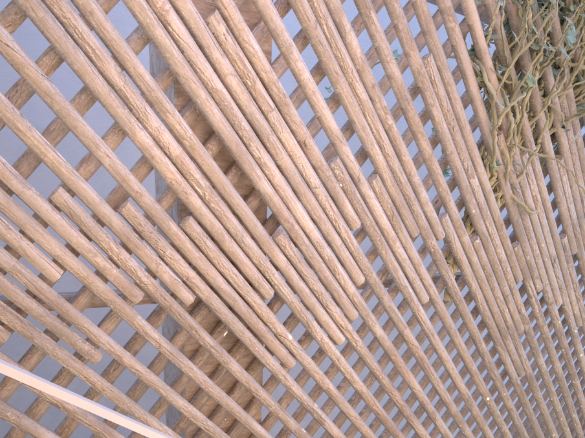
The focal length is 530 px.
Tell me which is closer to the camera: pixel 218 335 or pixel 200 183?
pixel 200 183

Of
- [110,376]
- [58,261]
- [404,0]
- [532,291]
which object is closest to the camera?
[58,261]

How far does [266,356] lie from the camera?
4.48 feet

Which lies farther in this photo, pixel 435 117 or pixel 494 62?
pixel 494 62

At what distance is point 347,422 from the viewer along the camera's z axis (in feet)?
11.3

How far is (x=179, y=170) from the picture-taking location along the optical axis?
48.9 inches

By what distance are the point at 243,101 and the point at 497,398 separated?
1.62 metres

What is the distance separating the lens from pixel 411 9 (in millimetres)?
1675

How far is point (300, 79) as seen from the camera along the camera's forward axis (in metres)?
1.41

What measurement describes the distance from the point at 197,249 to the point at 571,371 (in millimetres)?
1972

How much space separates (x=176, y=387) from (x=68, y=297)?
33 centimetres

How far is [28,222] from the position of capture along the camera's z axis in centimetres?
104

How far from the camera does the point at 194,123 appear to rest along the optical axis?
4.40 ft

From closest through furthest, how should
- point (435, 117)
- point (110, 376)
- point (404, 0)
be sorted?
point (110, 376), point (435, 117), point (404, 0)

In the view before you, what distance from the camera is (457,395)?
202cm

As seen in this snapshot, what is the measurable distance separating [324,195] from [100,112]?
5.10 ft

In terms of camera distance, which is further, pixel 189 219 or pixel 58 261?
pixel 189 219

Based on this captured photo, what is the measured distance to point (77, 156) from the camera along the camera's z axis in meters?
2.59

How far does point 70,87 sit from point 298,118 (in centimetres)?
155

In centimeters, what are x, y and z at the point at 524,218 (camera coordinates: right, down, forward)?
(81, 1, 200)

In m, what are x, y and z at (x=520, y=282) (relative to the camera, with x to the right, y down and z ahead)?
(1.73, 0.46, 4.18)

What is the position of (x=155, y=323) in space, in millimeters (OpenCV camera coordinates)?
(-321, 231, 1247)

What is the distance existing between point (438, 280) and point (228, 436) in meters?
0.94
